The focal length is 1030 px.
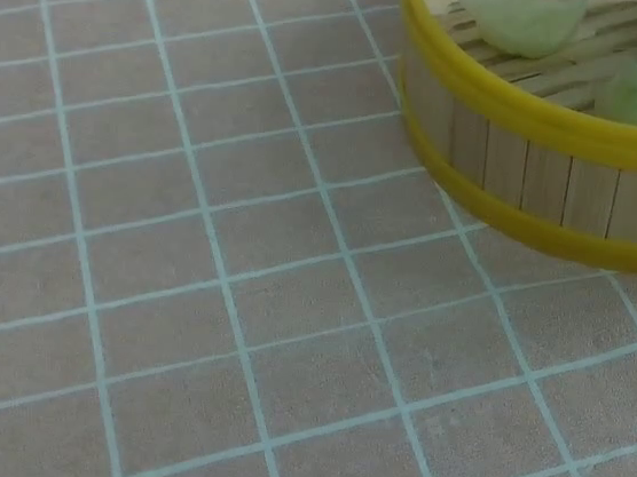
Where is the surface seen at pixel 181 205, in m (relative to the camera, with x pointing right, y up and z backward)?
(-0.054, 0.013, -0.432)

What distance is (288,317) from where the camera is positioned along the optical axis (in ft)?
1.27

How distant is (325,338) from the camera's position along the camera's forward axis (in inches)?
14.94

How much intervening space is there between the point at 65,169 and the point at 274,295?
112 millimetres

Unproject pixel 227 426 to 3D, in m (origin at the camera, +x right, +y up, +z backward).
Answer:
(-0.031, -0.064, -0.356)

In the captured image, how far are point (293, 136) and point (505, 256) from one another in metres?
0.11

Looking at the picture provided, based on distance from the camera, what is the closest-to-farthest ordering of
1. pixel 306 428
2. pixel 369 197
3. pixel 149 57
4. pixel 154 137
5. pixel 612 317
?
pixel 306 428
pixel 612 317
pixel 369 197
pixel 154 137
pixel 149 57

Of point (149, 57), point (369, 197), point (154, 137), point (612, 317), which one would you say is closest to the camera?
point (612, 317)

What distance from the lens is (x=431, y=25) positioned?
0.40m

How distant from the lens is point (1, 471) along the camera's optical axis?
1.146ft

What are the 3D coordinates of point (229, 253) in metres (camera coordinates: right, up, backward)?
(-0.034, -0.006, -0.412)

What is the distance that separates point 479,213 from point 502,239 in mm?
15

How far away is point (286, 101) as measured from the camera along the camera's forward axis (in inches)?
18.71

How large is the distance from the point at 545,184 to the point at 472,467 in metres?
0.11

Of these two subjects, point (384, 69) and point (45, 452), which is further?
point (384, 69)

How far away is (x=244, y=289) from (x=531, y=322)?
0.11 metres

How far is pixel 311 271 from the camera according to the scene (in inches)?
15.87

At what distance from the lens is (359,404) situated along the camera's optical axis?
1.175 ft

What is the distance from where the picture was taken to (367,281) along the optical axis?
39.8 centimetres

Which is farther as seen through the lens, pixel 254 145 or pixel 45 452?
pixel 254 145

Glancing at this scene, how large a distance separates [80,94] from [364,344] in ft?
0.62

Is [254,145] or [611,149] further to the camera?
[254,145]

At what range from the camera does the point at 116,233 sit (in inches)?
16.61
